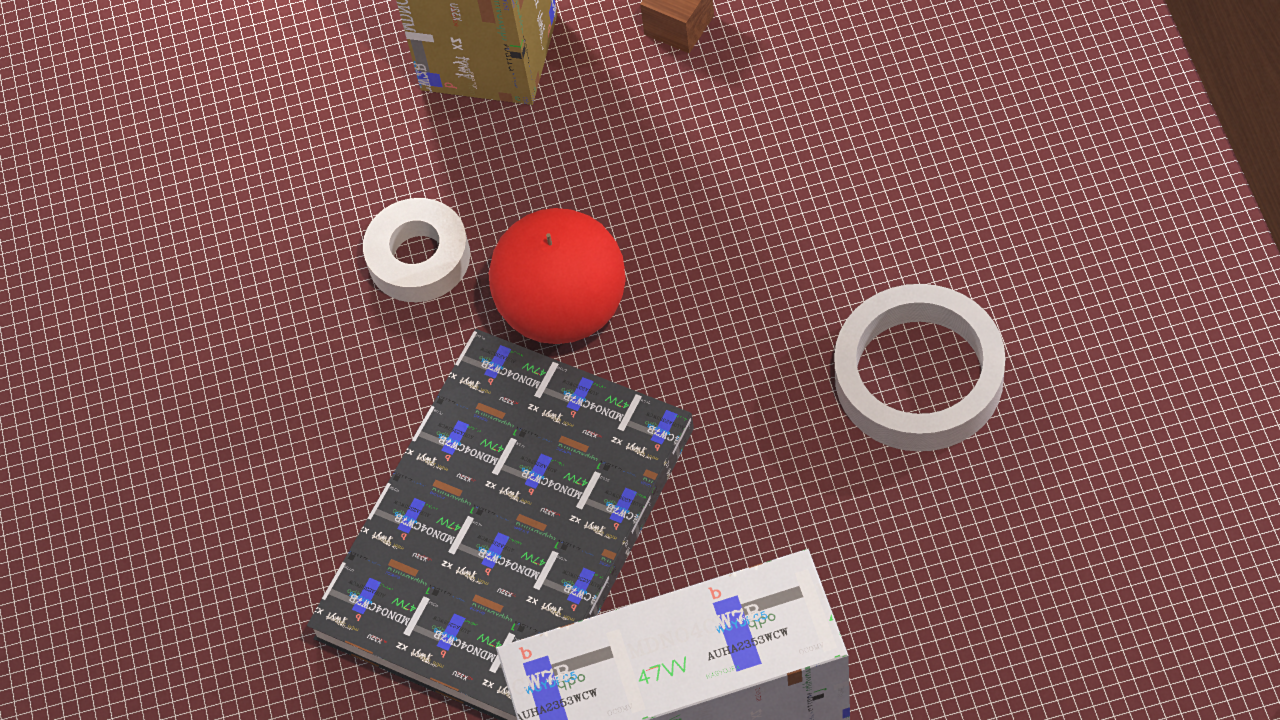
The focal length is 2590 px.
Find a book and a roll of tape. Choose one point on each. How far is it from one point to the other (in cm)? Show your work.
Book: at (500, 520), depth ≈ 152.5 cm
Roll of tape: at (929, 310), depth ≈ 157.6 cm
Offset in the image plane ≈ 28.7 cm
Depth offset = 157.6 - 152.5 = 5.1 cm
Total distance = √(offset in the image plane² + depth offset²) = √(28.7² + 5.1²) = 29.1 cm
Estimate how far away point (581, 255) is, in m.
1.546
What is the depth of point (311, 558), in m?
1.547
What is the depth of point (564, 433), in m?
1.549
